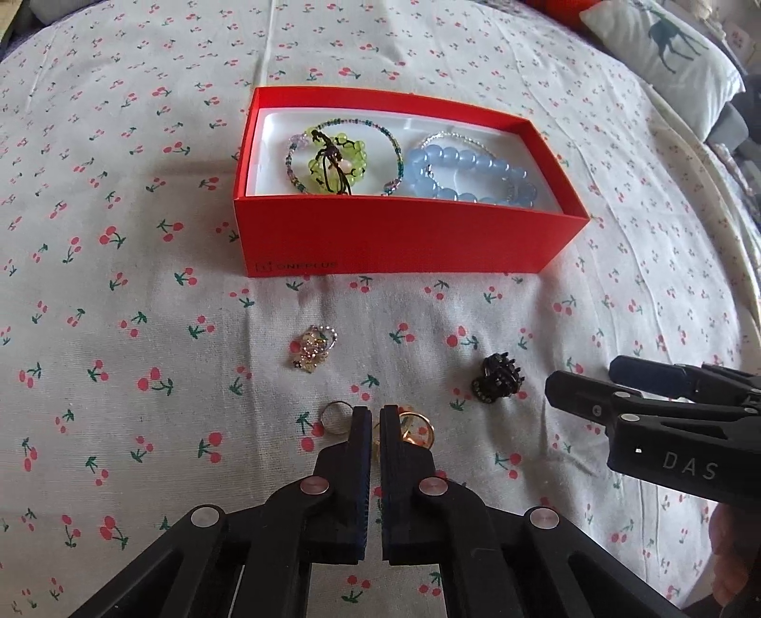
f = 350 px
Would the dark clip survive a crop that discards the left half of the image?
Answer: Yes
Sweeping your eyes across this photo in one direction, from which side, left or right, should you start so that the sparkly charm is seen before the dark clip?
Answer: Left
